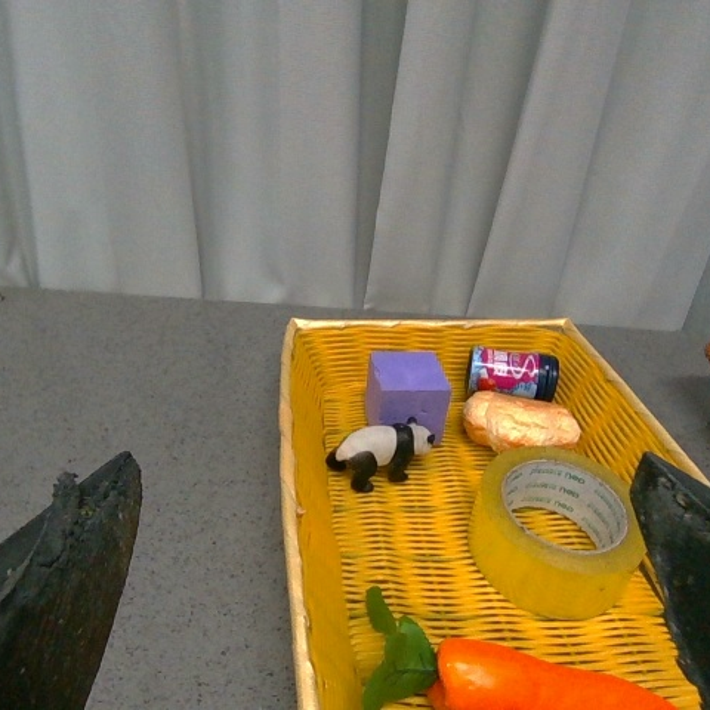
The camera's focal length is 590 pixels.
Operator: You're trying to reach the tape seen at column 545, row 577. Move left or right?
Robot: To bring the tool in line with the tape seen at column 545, row 577, nudge it right.
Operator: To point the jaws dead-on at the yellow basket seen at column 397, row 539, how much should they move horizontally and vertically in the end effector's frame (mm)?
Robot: Aligning the claw with the yellow basket seen at column 397, row 539 in the gripper's frame takes 42 millimeters right and 260 millimeters down.
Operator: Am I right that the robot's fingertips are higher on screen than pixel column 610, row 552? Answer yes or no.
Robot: Yes.
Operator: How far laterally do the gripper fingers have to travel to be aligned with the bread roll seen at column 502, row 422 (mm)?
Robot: Lining my fingers up with the bread roll seen at column 502, row 422 takes a sideways move of 132 millimeters right.
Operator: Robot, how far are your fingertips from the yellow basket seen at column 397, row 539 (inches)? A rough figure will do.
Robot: The yellow basket seen at column 397, row 539 lies roughly 14 inches from the fingertips.
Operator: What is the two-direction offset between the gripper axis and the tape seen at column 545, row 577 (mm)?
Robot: The in-plane displacement from the gripper axis to the tape seen at column 545, row 577 amounts to 125 millimeters right and 229 millimeters down.
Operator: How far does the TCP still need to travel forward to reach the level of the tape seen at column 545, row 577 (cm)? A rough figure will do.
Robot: The forward distance from the fingertips along the gripper's pointing direction to the tape seen at column 545, row 577 is 17 centimeters.
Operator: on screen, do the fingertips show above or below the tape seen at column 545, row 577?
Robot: The fingertips appear above the tape seen at column 545, row 577 in the image.
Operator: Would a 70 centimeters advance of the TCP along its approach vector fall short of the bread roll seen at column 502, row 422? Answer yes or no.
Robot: No
